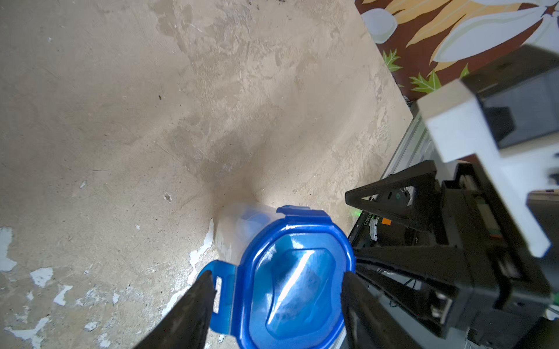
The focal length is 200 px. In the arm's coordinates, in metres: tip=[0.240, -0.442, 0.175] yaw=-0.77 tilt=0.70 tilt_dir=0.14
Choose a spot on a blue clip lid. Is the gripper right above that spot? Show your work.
Blue clip lid: at (290, 281)
Spot straight below the gripper: (265, 271)
Offset right in the picture ~ 0.015 m
Offset up in the picture ~ -0.009 m
Picture right, in the arm's axes = (cos(yaw), sin(yaw)) = (cos(-0.77), sin(-0.77)) = (0.718, -0.696)
Picture up, in the arm's axes = (-sin(yaw), cos(yaw)) = (0.696, 0.718)
Move = offset right * picture right + offset up * picture up = 0.015 * (0.718, -0.696) + (-0.009) * (0.696, 0.718) = (0.005, -0.017) m
Target = tip + move = (0.240, -0.442) + (0.005, -0.017) = (0.245, -0.459) m
Distance to move = sqrt(0.005**2 + (-0.017)**2) = 0.018 m
Lined up (within 0.02 m)? 0.018 < 0.02, so yes
